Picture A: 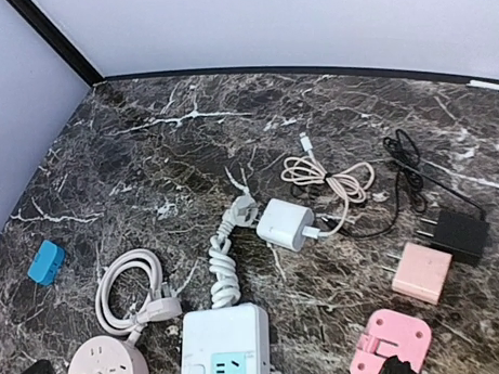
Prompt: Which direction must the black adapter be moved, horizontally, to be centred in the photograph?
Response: Left.

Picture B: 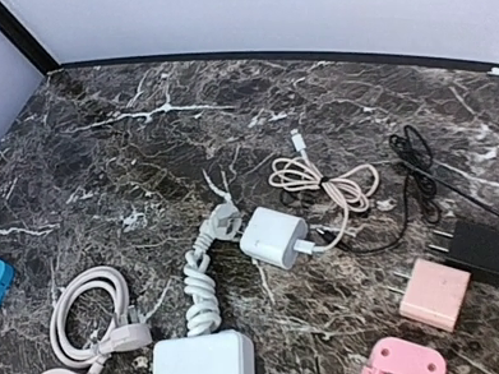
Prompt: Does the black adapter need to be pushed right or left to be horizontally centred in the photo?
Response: Left.

